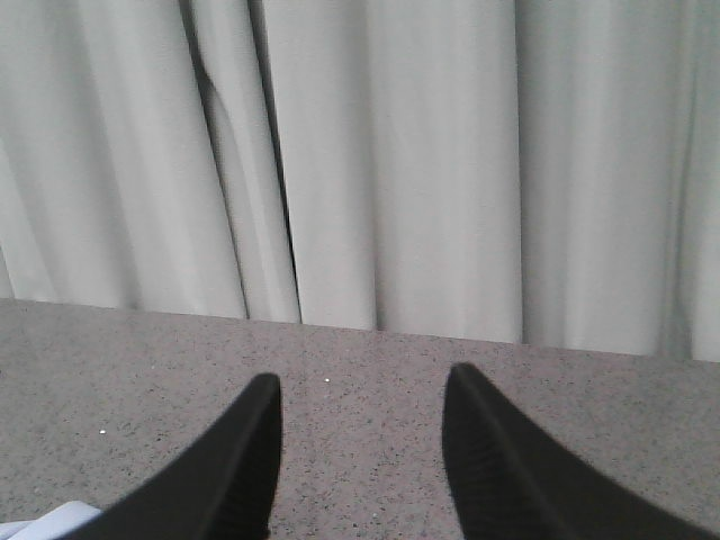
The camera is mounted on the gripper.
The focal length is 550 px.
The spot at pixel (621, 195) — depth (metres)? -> Around 0.537 m.
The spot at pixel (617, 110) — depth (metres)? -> Around 0.511 m.
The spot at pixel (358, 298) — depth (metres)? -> Around 0.656 m.
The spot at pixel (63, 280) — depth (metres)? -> Around 0.766 m.
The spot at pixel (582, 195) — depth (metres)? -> Around 0.548 m.
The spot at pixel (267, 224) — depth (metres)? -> Around 0.647 m.
